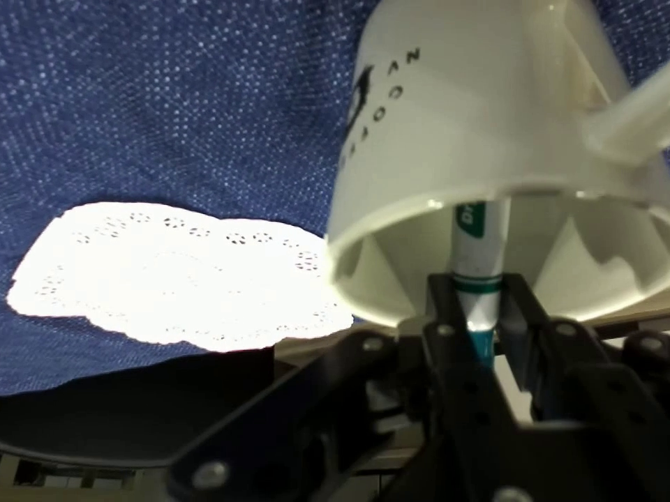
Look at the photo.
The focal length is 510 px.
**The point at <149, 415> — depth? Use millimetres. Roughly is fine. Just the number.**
812

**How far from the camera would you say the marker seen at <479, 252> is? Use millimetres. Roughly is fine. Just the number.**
149

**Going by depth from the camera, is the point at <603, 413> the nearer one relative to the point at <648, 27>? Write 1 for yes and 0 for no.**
1

